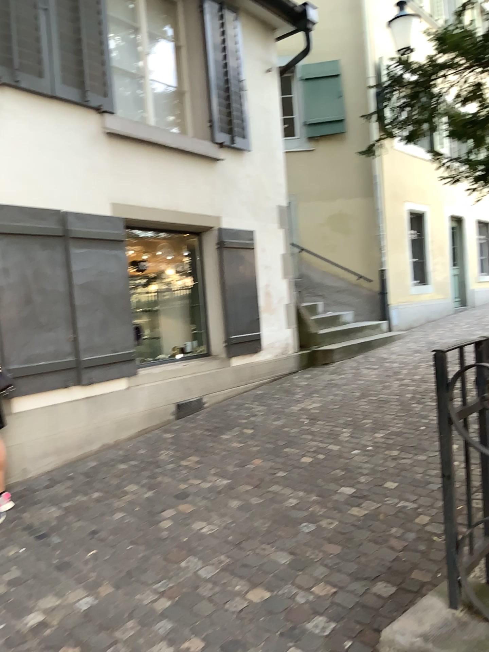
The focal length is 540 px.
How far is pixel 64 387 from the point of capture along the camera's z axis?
4.41 meters

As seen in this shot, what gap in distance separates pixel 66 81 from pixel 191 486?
3.41 meters

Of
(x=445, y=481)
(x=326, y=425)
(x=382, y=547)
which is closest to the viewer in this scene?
(x=445, y=481)

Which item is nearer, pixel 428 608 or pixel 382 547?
pixel 428 608

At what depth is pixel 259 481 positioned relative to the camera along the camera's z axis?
366 cm

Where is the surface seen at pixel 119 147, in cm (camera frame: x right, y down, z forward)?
(-114, -160, 493)

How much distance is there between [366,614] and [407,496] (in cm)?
114

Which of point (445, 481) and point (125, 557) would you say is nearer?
point (445, 481)

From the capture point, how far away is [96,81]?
15.5 feet

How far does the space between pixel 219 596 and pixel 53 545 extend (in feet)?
3.73

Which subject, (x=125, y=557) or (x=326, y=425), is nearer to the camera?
(x=125, y=557)

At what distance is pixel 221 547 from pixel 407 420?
2320mm

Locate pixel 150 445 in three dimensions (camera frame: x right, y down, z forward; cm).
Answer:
(-81, 103, 459)

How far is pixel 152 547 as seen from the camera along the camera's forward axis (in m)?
2.91

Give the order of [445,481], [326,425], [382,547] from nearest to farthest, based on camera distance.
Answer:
[445,481] → [382,547] → [326,425]

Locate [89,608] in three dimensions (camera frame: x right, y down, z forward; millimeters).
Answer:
(-699, 1273, 2428)

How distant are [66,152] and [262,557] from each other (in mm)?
3533

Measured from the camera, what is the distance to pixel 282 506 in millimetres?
3260

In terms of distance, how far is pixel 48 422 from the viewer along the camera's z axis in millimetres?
4266

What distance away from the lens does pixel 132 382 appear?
16.3ft

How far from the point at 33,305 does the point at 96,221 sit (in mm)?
958

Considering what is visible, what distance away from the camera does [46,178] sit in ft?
14.3

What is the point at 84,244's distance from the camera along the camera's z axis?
458 centimetres
